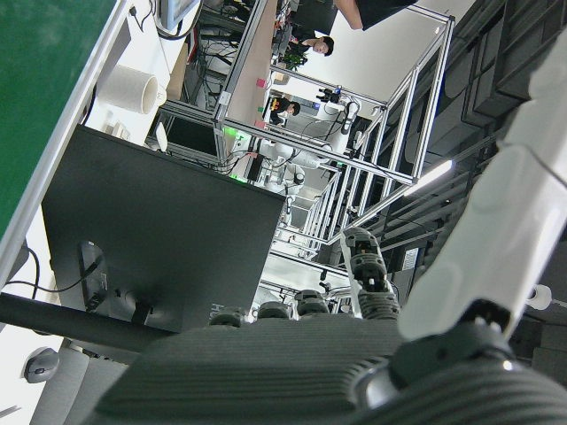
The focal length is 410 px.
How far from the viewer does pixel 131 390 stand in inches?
3.15

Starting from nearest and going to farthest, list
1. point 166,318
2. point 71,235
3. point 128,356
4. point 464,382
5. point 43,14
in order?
point 464,382 → point 43,14 → point 71,235 → point 166,318 → point 128,356

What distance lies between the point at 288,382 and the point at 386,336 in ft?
0.097

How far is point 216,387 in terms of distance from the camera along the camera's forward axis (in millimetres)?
80

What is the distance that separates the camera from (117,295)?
63.8 cm

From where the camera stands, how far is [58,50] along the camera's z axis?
0.195 metres

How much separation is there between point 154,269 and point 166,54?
30.14 inches

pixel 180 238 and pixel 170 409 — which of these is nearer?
pixel 170 409

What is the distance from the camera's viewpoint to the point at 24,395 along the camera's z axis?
0.893 metres

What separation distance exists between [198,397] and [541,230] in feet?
0.231

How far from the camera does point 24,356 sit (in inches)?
33.31

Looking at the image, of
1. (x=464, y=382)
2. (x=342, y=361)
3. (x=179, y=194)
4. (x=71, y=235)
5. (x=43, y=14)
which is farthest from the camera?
(x=71, y=235)

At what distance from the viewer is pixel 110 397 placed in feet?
0.260

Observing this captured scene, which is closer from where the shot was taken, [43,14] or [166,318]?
[43,14]

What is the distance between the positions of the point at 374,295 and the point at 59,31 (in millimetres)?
192

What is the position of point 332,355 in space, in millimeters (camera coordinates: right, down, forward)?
(10, 31, 90)

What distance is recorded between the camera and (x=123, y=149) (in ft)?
1.584

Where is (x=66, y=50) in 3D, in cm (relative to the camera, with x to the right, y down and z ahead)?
(-10.7, -8.1, 20.1)

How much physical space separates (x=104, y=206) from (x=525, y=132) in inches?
21.05

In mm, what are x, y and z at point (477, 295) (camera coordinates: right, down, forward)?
(34, 14, 73)

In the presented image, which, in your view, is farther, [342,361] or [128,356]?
[128,356]

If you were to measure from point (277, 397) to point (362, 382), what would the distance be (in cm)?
1.7

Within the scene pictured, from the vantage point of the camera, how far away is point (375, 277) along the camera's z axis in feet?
0.655
